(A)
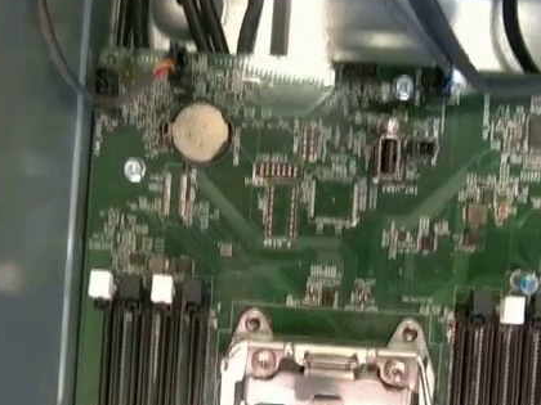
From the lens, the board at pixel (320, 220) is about 183 millimetres away.
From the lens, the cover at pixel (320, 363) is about 172 millimetres away.
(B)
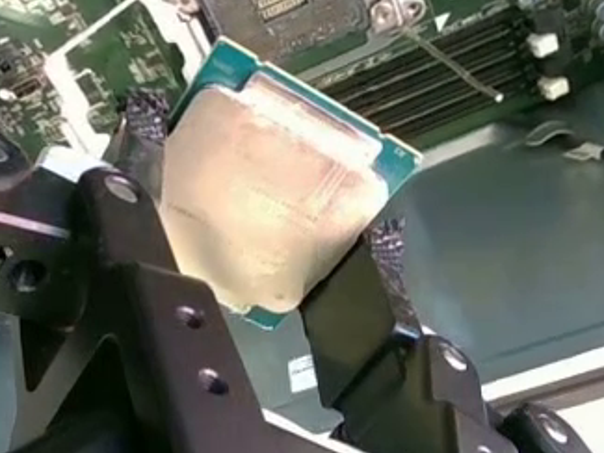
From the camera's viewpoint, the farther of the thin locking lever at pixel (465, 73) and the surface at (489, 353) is the thin locking lever at pixel (465, 73).
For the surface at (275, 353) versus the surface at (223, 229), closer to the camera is the surface at (223, 229).
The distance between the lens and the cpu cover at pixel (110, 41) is 301 millimetres.
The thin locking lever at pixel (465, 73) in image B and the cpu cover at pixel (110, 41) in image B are 148 millimetres apart.
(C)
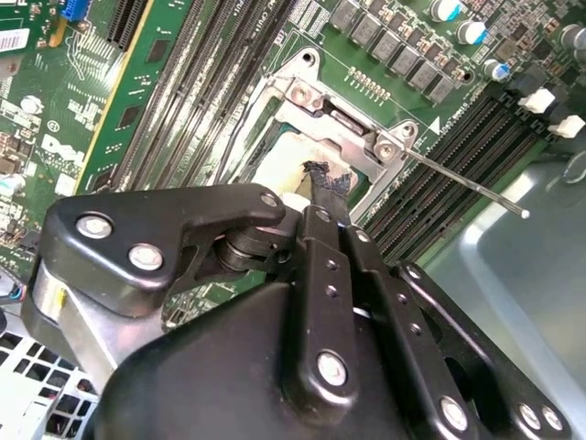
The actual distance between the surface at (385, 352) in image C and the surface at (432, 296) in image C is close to 37 millimetres.
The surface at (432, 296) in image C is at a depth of 111 millimetres.
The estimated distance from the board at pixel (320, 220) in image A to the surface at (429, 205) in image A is 40 millimetres.
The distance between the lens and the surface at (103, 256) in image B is 94 millimetres.
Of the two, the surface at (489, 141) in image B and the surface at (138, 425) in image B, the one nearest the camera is the surface at (138, 425) in image B.
